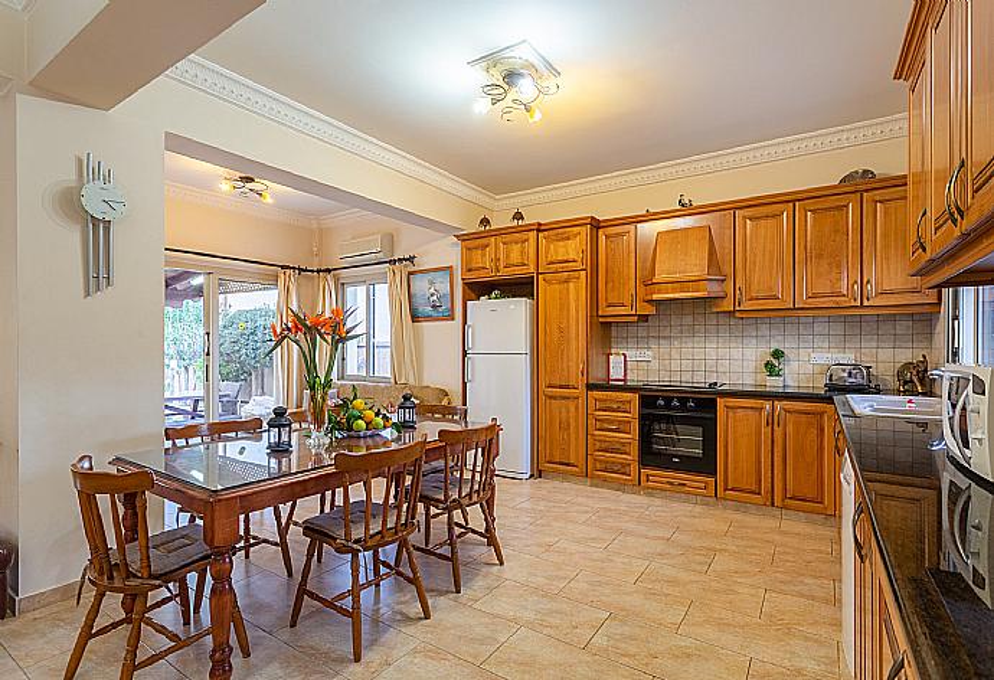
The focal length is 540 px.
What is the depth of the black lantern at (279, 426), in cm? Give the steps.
Edges: (279, 405), (279, 453)
True span ≈ 23.8 cm
Apparent span = 453 − 405 = 48 px
Distance = focal length × true span ÷ apparent span = 540 × 23.8 ÷ 48 = 267.8 cm
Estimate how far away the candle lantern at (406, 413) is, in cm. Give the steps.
Edges: (406, 392), (406, 429)
True span ≈ 23.1 cm
Apparent span = 429 − 392 = 37 px
Distance = focal length × true span ÷ apparent span = 540 × 23.1 ÷ 37 = 337.1 cm
